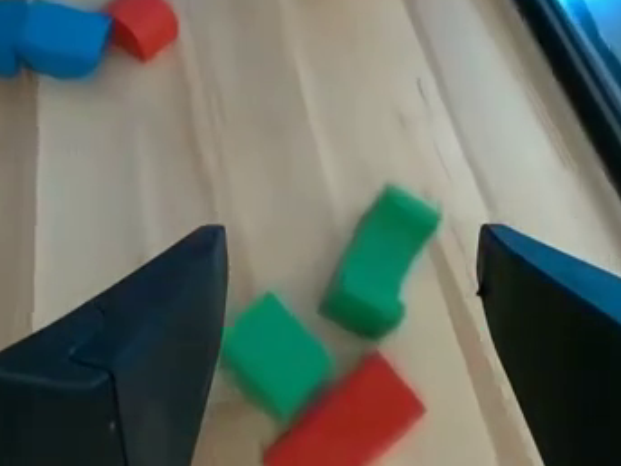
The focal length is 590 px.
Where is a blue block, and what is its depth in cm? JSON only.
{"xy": [65, 31], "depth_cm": 27.4}
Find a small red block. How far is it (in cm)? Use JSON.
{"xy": [145, 27], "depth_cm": 29.5}
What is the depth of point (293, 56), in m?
0.337
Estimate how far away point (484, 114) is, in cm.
35.5
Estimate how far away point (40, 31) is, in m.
0.270
